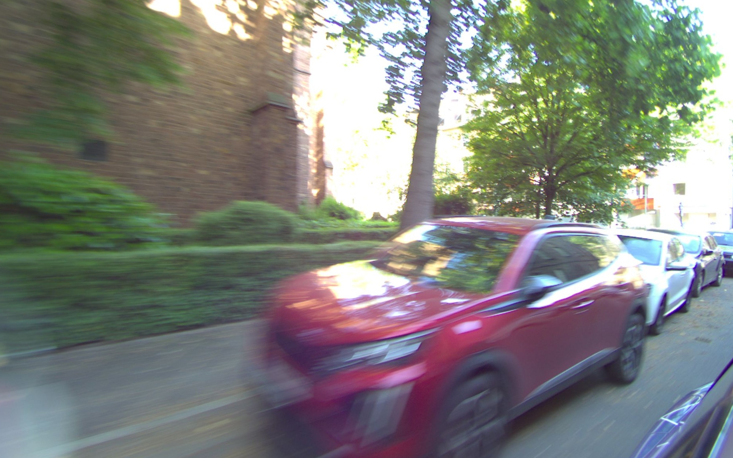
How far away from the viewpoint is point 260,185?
504 inches

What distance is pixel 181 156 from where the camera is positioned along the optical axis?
11.9 m

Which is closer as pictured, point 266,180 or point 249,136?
point 266,180

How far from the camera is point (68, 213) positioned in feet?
15.2

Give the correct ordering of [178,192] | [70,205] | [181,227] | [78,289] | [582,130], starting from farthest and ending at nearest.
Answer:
[582,130] → [178,192] → [181,227] → [70,205] → [78,289]

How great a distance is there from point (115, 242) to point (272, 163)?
7886mm

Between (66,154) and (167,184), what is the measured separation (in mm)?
2524

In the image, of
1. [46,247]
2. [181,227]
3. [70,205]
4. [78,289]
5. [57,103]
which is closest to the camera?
[78,289]

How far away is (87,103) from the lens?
5.32 meters

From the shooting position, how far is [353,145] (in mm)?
51447

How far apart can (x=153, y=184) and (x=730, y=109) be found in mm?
31077

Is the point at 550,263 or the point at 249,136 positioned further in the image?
the point at 249,136

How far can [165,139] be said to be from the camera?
11.6 metres

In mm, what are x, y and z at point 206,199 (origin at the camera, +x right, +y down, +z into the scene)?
(-5122, -923, 12406)

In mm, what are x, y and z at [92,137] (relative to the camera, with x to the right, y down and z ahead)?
(-7381, -2365, 10381)

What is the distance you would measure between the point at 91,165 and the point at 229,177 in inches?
150

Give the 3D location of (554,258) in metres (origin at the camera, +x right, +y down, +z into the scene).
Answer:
(1.60, 0.24, 3.38)

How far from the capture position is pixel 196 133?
12.2m

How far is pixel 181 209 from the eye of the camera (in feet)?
39.2

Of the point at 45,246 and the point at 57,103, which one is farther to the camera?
the point at 57,103

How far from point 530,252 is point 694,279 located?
21.3 feet

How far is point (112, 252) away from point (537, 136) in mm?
15877

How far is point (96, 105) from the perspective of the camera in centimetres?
548
